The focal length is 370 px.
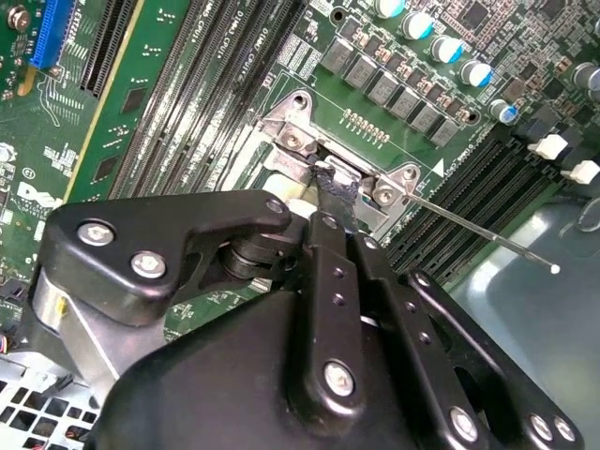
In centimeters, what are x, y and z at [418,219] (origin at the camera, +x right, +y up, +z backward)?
(5.5, 0.2, -17.1)

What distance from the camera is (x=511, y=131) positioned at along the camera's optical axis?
0.141m

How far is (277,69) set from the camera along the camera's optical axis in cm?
13.7

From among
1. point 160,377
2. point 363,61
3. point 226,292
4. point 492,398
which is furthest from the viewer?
point 226,292

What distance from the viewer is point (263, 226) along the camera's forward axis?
0.344 ft

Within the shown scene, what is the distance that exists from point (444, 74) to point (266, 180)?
8.0 centimetres

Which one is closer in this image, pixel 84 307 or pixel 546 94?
pixel 84 307

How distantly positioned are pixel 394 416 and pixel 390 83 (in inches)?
4.29

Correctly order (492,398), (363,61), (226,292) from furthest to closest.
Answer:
(226,292) > (363,61) > (492,398)

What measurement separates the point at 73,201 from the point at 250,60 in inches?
3.22

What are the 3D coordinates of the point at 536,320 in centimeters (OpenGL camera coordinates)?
(9.8, -4.0, -15.1)

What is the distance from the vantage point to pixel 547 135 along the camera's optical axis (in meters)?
0.136

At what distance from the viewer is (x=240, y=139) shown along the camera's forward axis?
0.492 feet

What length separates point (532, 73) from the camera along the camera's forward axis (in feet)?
0.456

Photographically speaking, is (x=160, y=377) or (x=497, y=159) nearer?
(x=160, y=377)

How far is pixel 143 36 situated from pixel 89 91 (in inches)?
1.44

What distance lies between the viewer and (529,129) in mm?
132

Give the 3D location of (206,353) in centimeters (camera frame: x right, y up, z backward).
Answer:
(-1.6, -2.2, -6.3)

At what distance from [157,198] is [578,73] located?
0.155 m

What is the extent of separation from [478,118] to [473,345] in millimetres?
93

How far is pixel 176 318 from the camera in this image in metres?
0.203

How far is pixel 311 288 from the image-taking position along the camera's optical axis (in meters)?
0.083

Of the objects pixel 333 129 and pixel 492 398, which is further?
pixel 333 129
